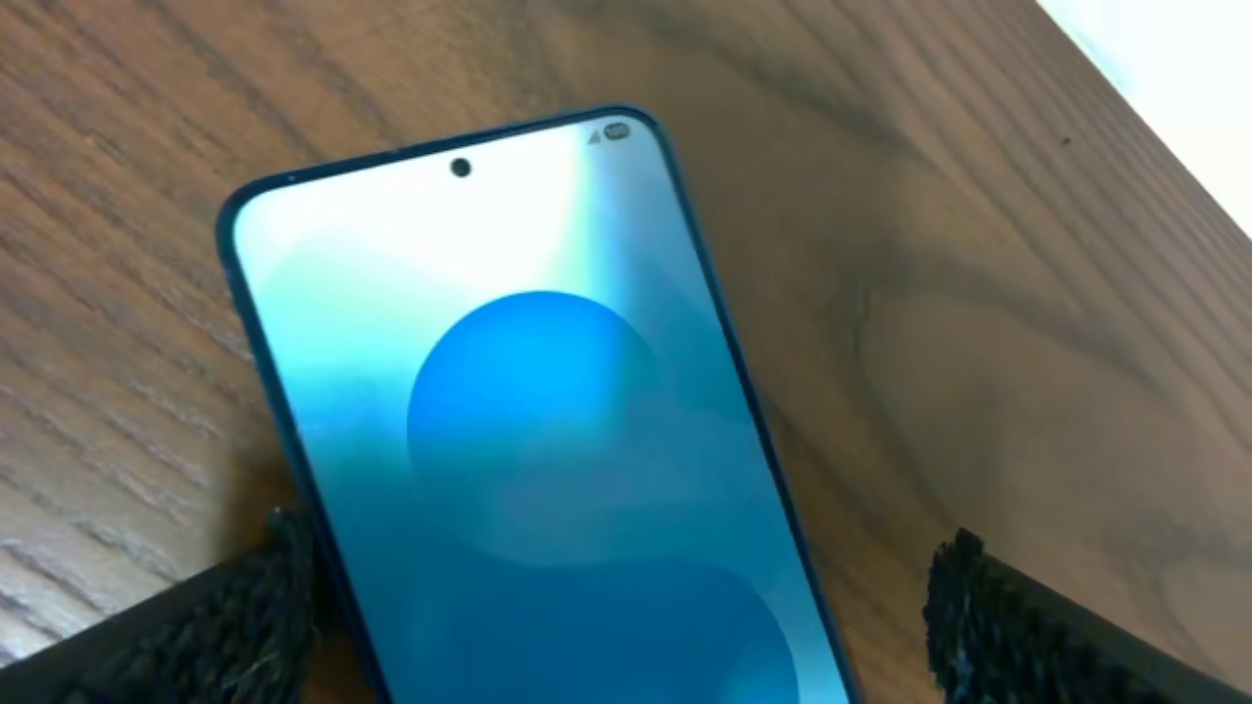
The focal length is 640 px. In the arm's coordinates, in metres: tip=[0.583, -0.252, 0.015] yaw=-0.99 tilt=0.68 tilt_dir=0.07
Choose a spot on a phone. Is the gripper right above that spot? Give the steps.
Phone: at (531, 431)
Going straight down, the gripper lands at: (606, 566)
Offset right in the picture ~ -0.013 m
Offset up in the picture ~ 0.022 m
Picture right, in the arm's axes = (cos(yaw), sin(yaw)) = (cos(-0.99), sin(-0.99)) = (0.549, -0.836)
Picture up, in the arm's axes = (-sin(yaw), cos(yaw)) = (0.836, 0.549)
Move = offset right * picture right + offset up * picture up = -0.013 * (0.549, -0.836) + 0.022 * (0.836, 0.549) = (0.011, 0.023) m
Target = tip + move = (0.583, -0.252) + (0.011, 0.023) = (0.594, -0.229) m
Distance to move = sqrt(0.011**2 + 0.023**2) = 0.025 m
Lined up (within 0.02 m)? 0.025 >= 0.02, so no
